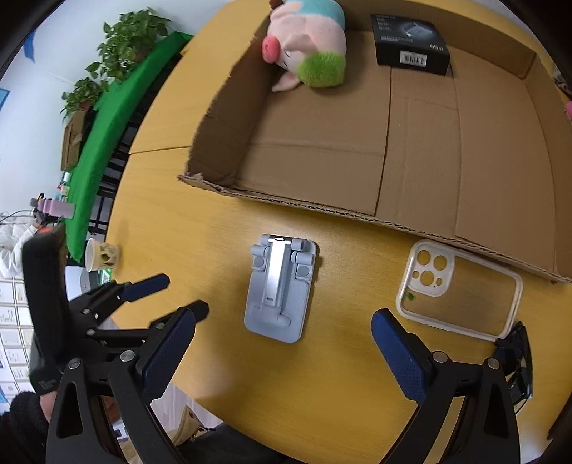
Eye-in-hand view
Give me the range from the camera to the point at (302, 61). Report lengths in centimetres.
19.3cm
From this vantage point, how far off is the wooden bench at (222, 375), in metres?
0.261m
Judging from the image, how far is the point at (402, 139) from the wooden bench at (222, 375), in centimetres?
37.7cm
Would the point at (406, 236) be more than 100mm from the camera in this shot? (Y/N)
Y
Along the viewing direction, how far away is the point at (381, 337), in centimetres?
9.9cm
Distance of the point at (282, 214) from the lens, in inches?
9.9in
